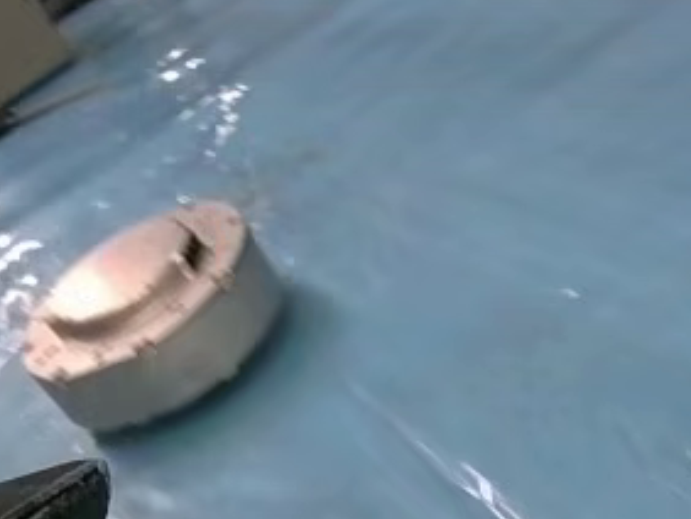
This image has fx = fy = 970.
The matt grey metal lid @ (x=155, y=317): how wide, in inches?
~3.4 in
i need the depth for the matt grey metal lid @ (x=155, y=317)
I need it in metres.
~0.317 m
